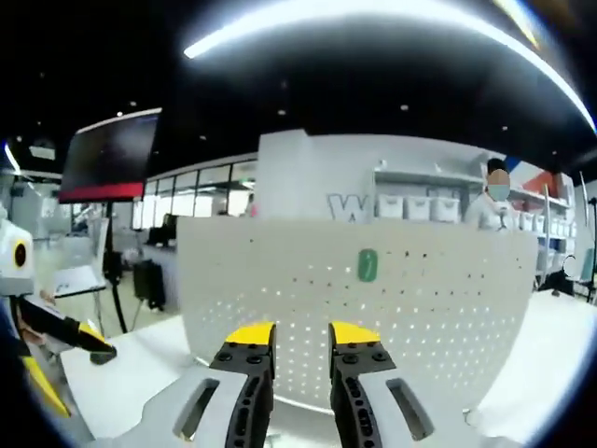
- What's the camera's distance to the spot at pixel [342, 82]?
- 169.3 centimeters
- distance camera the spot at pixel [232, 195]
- 378.9 centimeters
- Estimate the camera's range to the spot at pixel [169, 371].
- 30.0 centimeters
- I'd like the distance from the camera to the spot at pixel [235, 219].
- 32.3 centimeters
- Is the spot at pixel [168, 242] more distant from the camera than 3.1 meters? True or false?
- False
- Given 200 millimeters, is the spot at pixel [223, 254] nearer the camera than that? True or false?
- False
